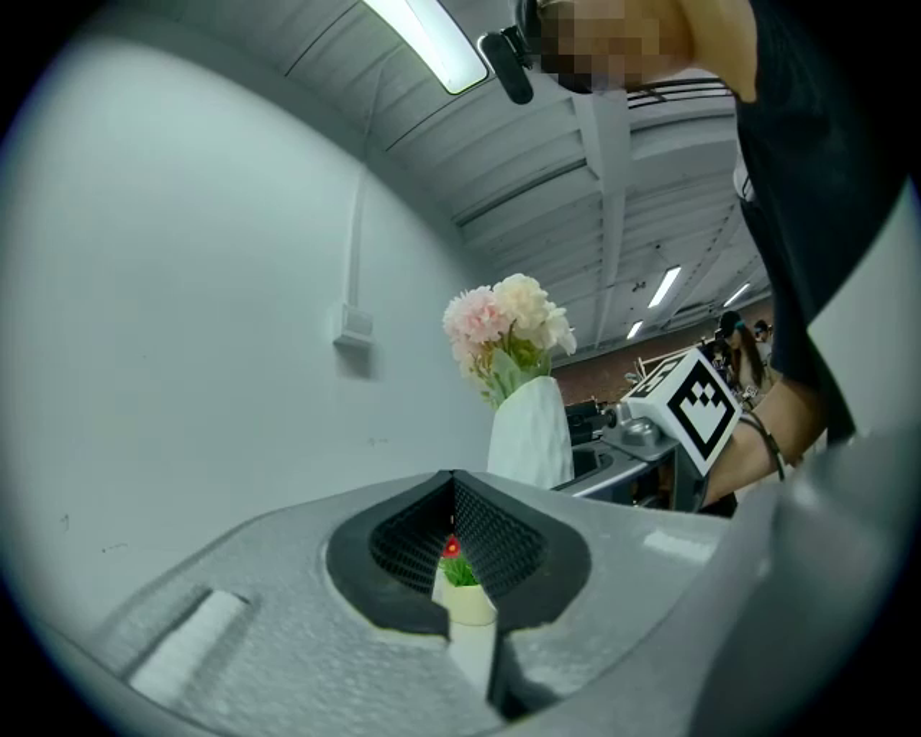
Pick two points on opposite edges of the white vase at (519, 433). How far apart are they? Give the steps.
True size ≈ 5.7 cm
Edge pixels: (492, 433), (567, 433)
Size in pixels = 567 - 492 = 75 px
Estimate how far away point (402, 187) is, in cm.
136.7
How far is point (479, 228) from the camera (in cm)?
182.2
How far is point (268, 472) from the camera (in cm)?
40.8
